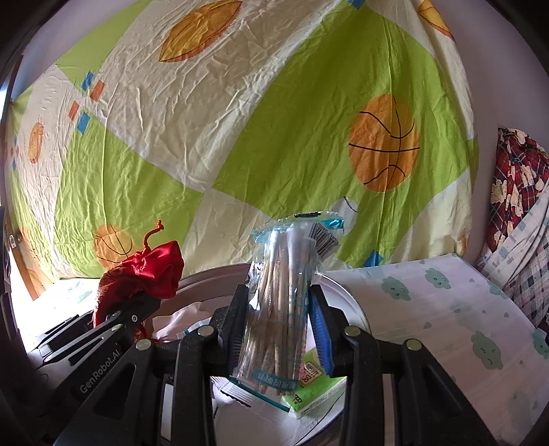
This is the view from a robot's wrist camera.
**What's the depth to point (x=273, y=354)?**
3.6 in.

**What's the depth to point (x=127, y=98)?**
9.3 in.

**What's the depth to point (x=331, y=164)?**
12.2 in.

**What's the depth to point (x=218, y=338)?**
2.9 in.

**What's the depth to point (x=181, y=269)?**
5.6 in.

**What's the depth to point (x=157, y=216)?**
12.9 in.

